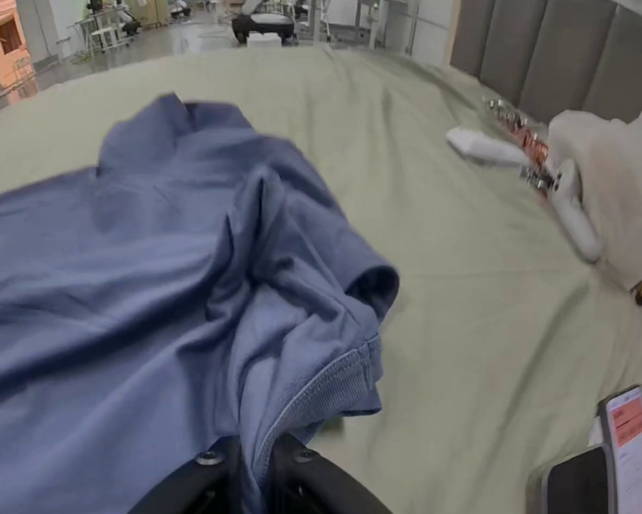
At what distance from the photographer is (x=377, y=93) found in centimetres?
43.9

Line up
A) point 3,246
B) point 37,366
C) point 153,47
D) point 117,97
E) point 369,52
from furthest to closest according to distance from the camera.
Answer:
point 153,47 > point 369,52 > point 117,97 > point 3,246 > point 37,366

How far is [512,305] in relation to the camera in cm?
20.1

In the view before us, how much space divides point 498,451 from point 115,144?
375mm

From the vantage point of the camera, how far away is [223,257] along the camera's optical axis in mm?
158

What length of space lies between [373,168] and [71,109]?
0.543 metres

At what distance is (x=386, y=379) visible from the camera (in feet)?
0.501

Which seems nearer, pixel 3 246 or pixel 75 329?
pixel 75 329

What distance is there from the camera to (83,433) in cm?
9.7

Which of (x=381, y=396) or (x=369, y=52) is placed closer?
(x=381, y=396)

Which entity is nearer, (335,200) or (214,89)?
(335,200)

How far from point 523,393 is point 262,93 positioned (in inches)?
17.67

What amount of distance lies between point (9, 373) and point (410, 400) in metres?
0.231

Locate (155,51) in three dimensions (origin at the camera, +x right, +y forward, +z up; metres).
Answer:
(-1.982, 3.131, 2.854)

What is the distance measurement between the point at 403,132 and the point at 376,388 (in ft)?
0.995

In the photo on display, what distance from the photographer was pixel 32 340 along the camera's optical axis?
0.394 ft

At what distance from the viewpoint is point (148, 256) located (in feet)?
0.555

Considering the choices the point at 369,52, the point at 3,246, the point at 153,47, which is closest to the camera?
the point at 3,246

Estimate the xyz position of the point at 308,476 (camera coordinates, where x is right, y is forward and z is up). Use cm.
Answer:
(-0.1, 6.5, -5.6)

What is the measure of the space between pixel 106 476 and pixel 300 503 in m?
0.105

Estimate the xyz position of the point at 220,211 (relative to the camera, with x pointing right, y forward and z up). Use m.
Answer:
(-0.071, 0.212, 0.034)

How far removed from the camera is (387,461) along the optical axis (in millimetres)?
124

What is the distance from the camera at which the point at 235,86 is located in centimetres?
42.6
